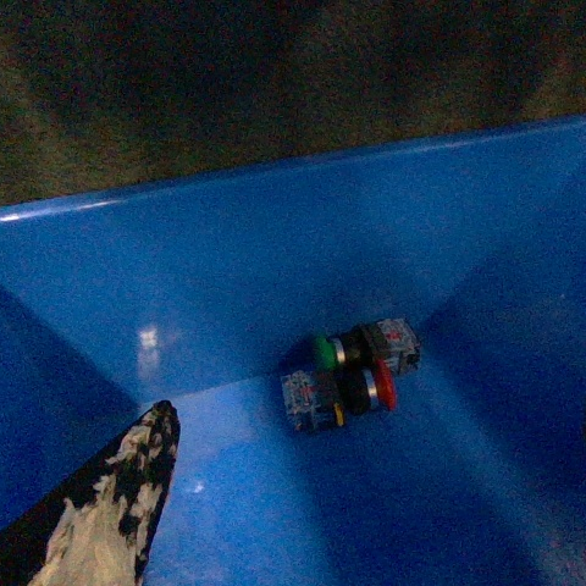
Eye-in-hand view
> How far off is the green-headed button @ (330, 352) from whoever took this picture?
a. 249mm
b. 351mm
b.
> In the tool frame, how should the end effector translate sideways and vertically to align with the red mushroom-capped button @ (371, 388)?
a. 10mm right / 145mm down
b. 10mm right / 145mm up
a.
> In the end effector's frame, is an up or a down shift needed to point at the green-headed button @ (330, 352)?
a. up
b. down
b.
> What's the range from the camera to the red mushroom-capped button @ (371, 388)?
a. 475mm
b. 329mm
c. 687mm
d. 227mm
b.
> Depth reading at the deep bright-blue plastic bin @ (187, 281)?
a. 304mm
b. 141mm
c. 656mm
a.
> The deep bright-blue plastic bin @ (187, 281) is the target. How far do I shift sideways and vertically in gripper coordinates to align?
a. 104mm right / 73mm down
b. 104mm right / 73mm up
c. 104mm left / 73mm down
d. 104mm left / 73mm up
c.
